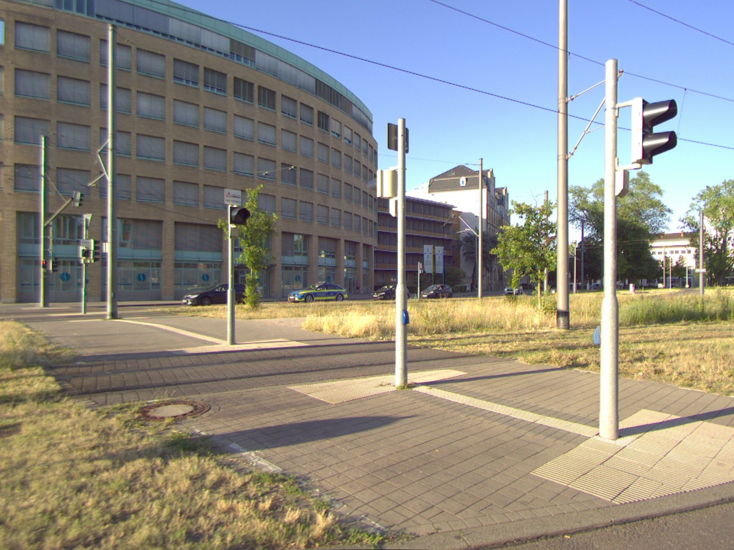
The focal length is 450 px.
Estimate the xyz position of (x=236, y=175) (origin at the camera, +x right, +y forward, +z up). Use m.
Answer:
(-12.68, 44.56, 9.35)

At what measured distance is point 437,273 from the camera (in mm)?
75404

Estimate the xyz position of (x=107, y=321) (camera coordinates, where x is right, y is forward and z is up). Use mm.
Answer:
(-8274, 14659, -1434)

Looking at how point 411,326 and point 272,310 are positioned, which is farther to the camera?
point 272,310

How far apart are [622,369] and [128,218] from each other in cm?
4093

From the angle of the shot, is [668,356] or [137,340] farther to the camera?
[137,340]

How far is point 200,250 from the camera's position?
4299cm

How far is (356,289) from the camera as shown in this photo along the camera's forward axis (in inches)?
2433

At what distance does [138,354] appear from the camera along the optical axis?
8520 mm

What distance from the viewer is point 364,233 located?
6365cm

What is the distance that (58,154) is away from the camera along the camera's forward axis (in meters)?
36.5

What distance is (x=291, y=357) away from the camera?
8428 mm

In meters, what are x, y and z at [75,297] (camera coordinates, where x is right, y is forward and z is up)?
(-23.70, 37.60, -1.78)

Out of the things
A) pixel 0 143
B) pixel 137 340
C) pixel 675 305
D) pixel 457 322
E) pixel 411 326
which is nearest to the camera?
pixel 137 340

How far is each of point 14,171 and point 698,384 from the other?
44.0m

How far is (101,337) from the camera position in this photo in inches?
419

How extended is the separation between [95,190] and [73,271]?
6610 mm

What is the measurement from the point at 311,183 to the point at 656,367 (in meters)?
47.5

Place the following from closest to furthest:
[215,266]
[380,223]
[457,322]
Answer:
[457,322] → [215,266] → [380,223]

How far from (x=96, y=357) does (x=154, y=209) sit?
3516 cm

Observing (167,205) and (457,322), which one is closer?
(457,322)

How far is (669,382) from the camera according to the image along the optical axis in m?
6.48

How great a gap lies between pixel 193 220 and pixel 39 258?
41.1 feet
